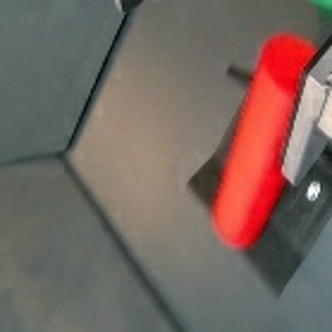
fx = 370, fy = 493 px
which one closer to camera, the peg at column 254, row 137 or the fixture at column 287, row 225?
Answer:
peg
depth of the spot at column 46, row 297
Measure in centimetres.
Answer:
44.7
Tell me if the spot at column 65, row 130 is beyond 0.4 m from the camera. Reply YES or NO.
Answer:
YES.
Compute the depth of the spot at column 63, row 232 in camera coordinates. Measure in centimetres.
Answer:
48.0
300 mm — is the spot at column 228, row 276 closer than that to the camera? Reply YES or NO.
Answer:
NO.
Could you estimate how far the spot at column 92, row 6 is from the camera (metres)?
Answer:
0.442
